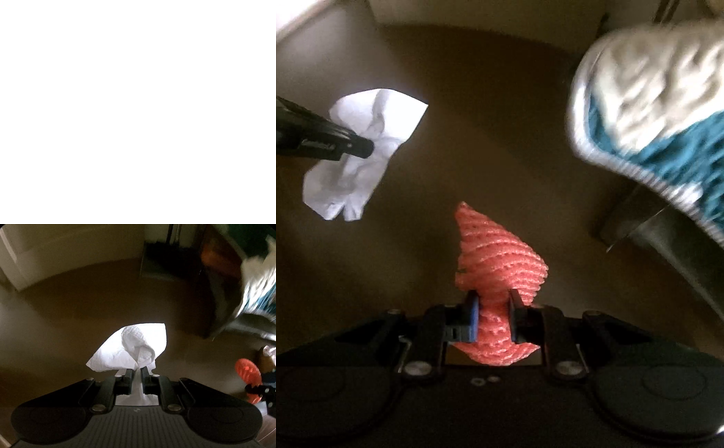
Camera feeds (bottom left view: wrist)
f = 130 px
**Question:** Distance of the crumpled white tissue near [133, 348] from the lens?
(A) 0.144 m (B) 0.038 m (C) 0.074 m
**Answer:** (A) 0.144 m

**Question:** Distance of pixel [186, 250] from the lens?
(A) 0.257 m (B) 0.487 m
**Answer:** (B) 0.487 m

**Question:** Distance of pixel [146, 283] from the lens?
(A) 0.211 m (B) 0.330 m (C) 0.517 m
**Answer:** (C) 0.517 m

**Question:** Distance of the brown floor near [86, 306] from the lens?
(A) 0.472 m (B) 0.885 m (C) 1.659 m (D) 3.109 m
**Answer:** (A) 0.472 m

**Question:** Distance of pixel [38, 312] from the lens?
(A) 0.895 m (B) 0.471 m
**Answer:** (B) 0.471 m

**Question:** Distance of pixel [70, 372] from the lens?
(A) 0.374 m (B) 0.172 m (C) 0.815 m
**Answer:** (A) 0.374 m

